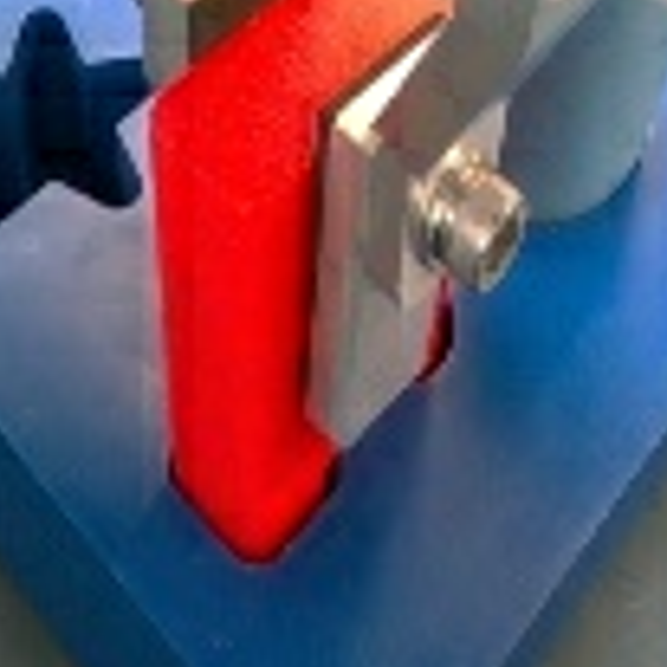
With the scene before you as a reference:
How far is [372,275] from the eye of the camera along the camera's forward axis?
0.122 m

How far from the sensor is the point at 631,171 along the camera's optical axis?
20.1cm

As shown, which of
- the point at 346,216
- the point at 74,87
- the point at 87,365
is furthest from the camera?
the point at 74,87

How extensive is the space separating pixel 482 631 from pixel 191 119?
7.1 centimetres

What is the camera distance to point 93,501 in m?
0.154

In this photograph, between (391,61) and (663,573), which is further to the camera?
(663,573)

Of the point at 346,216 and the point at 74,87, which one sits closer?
the point at 346,216

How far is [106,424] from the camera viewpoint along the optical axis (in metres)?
0.162

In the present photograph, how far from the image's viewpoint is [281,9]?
5.38 inches

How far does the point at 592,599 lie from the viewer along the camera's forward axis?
8.42 inches

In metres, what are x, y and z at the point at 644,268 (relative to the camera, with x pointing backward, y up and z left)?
(-0.191, 0.008, -0.055)

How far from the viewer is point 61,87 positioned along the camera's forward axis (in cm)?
21.5

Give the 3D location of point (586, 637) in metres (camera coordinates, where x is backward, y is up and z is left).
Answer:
(-0.209, -0.047, -0.051)

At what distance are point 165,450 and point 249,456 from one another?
2.4cm

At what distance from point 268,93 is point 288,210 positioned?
1.2 cm

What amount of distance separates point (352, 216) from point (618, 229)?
3.56 inches

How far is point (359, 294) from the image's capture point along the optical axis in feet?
0.418

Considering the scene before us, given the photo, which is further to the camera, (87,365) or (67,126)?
(67,126)

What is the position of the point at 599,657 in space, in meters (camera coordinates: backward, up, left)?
(-0.207, -0.049, -0.054)

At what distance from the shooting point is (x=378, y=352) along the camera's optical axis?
13.7 centimetres

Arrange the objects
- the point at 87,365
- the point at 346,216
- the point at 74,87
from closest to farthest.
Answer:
the point at 346,216, the point at 87,365, the point at 74,87

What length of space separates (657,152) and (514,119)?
0.041 meters
